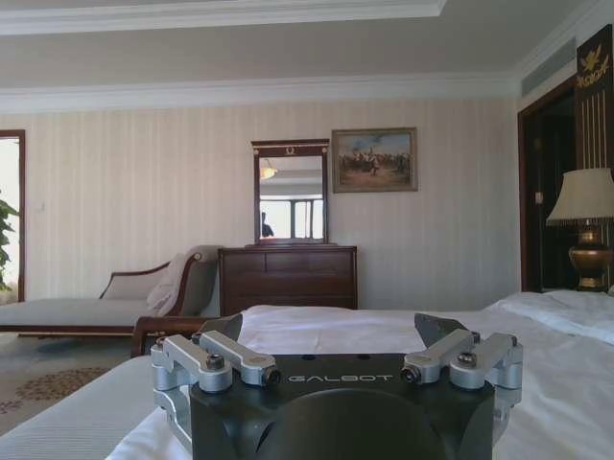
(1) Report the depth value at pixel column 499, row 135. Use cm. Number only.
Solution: 353
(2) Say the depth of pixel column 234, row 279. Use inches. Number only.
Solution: 123
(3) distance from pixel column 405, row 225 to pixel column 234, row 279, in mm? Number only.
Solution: 1641
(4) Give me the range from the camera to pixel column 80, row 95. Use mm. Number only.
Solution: 3696
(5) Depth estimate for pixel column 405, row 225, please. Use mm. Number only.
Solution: 3548
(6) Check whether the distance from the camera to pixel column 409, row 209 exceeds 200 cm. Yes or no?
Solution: yes
